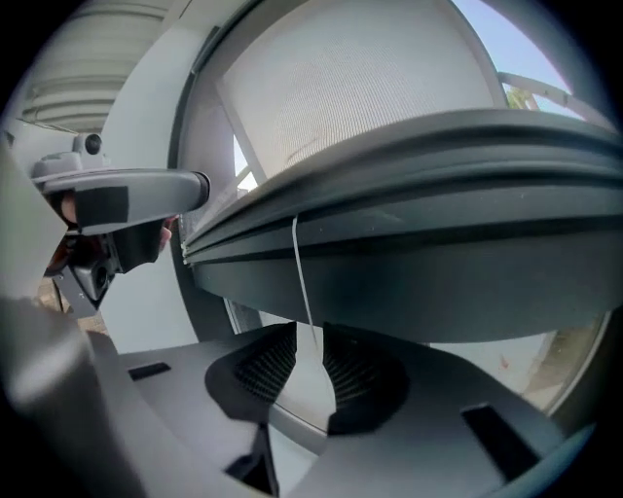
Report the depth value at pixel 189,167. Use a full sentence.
The camera sees pixel 189,167 at a depth of 324 mm.

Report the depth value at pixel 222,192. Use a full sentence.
The camera sees pixel 222,192 at a depth of 425 mm.

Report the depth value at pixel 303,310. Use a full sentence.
The camera sees pixel 303,310 at a depth of 124 mm.

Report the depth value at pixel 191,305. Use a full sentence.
The camera sees pixel 191,305 at a depth of 342 mm.

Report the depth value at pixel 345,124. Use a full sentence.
The camera sees pixel 345,124 at a depth of 324 mm.

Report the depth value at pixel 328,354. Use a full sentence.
The camera sees pixel 328,354 at a depth of 92 mm.

